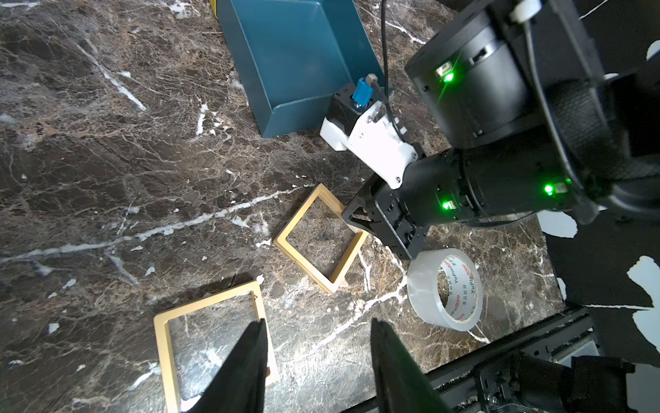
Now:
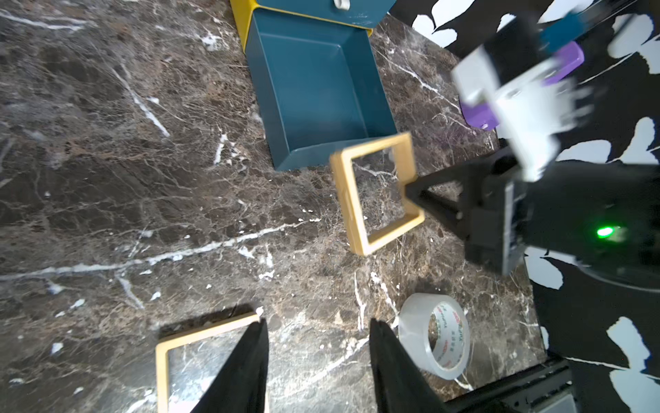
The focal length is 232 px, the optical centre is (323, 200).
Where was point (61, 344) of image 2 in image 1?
[57, 324]
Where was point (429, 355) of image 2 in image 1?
[441, 309]
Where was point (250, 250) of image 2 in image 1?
[243, 219]
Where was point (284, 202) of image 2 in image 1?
[275, 169]
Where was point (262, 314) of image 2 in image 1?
[263, 282]
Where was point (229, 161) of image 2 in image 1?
[212, 131]
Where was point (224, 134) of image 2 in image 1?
[204, 104]
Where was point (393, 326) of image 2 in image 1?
[401, 288]
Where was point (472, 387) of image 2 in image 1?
[489, 340]
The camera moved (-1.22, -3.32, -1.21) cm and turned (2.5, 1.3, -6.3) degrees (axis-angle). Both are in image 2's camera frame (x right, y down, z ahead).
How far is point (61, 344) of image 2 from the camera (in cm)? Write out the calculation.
Same point in image 1: (57, 324)
Lens distortion: small, but non-square pixels can throw off triangulation
Estimated depth ≈ 18.6 cm
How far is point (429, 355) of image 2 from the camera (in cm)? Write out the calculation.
Same point in image 1: (441, 309)
Lens distortion: small, but non-square pixels can throw off triangulation
Estimated depth ≈ 30.2 cm
